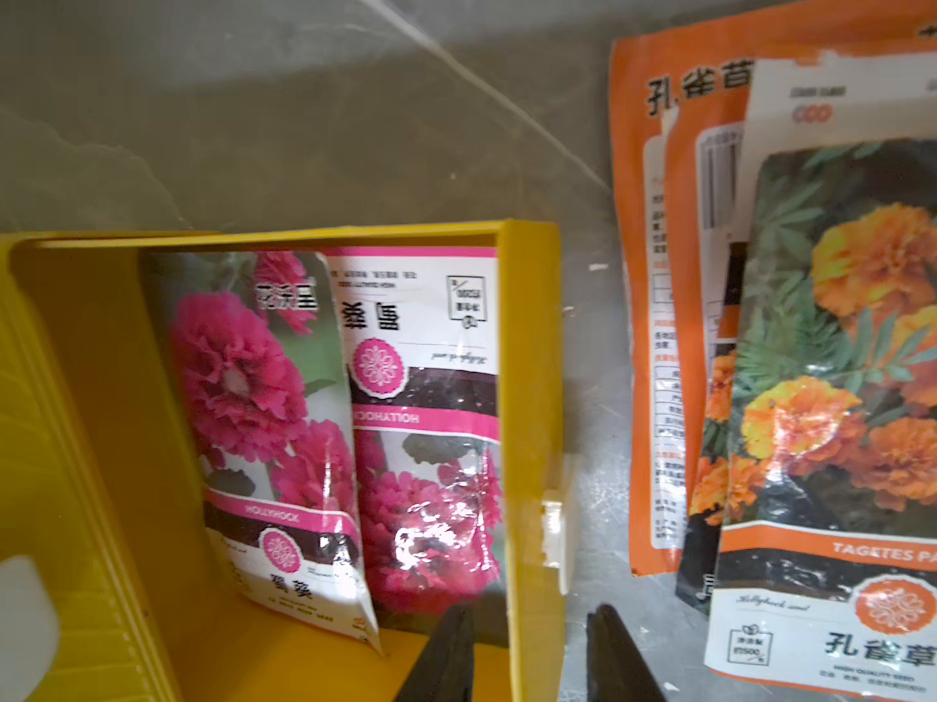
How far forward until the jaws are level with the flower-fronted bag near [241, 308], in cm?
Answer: around 10.1 centimetres
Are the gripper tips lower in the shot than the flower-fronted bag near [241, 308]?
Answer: yes
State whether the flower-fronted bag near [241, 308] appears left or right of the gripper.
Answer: left
